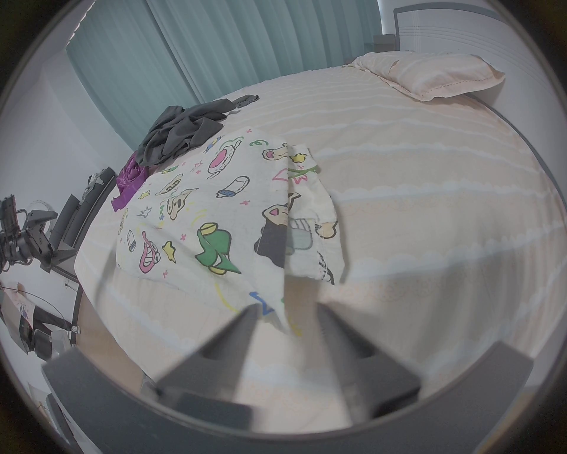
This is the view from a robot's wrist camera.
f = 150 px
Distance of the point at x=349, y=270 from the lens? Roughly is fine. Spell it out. Eleven centimetres
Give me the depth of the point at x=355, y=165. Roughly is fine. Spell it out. Sixteen centimetres
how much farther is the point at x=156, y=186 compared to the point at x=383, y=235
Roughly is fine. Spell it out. Nine centimetres
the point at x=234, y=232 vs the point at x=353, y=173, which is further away The point at x=353, y=173
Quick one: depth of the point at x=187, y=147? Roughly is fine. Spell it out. Thirty-four centimetres
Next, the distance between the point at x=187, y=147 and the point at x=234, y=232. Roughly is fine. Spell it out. Thirty-eight centimetres
